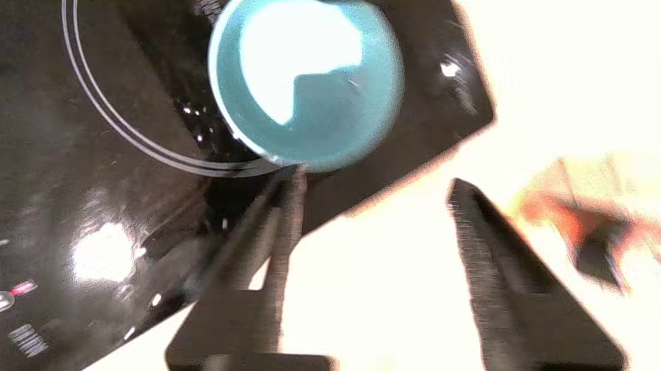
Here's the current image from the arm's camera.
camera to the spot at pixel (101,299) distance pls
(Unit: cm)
28.9 cm
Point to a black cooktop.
(83,216)
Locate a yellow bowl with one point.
No yellow bowl visible
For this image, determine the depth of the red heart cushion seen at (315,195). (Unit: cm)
Not found
